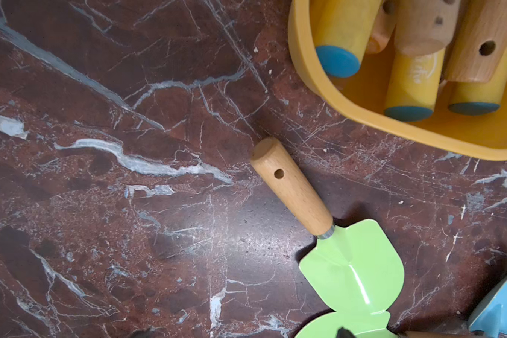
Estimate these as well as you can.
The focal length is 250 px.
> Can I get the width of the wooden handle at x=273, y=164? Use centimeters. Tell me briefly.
Roughly 2.1 cm.
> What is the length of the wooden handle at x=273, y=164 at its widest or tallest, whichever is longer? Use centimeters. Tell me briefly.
About 8.1 cm, I think.
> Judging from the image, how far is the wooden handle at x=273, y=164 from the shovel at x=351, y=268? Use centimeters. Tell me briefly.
Looks like 12.1 cm.
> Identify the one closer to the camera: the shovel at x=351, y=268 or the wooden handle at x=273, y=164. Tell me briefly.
The closer one is the wooden handle.
